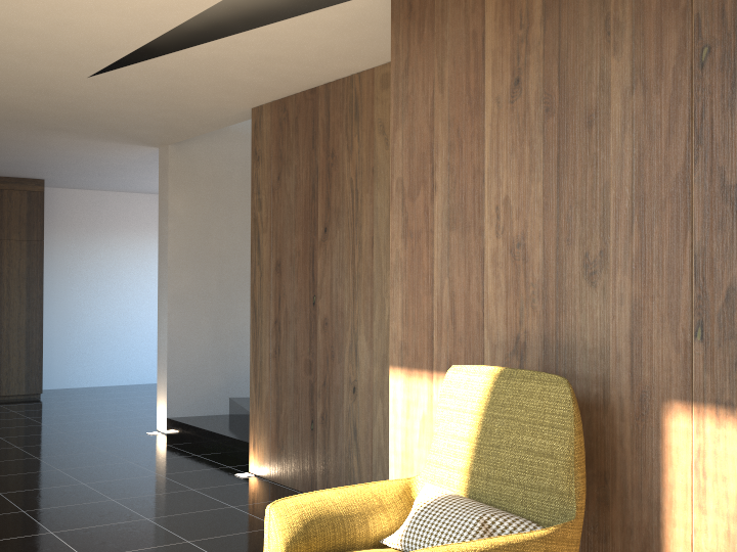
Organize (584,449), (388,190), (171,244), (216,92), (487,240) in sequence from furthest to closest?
(171,244), (216,92), (388,190), (487,240), (584,449)

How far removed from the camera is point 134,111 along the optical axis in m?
6.77

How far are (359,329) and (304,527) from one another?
267 cm

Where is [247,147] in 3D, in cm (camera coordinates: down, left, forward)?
(-124, 117, 869)

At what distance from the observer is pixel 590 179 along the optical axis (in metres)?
3.10

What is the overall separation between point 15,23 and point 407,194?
2.23 meters

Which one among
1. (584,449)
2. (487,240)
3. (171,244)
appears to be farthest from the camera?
(171,244)

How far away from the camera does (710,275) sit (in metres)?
2.74

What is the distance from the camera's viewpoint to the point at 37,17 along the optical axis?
14.4 feet

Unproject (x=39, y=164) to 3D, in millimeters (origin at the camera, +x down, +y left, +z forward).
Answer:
(-1210, 3550, 9606)

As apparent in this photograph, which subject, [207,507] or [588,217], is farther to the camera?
[207,507]

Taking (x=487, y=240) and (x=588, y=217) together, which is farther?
(x=487, y=240)

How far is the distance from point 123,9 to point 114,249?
27.9ft

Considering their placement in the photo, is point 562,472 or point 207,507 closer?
point 562,472

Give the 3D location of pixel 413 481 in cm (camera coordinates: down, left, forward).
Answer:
(75, -16, 331)

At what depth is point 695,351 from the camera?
2776mm

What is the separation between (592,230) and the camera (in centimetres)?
309

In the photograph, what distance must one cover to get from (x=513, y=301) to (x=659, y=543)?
969 mm

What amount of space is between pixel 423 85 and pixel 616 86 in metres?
1.00

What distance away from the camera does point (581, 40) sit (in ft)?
10.3

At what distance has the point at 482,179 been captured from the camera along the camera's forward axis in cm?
352

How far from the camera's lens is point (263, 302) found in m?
6.48

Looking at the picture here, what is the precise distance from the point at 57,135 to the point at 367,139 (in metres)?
3.59
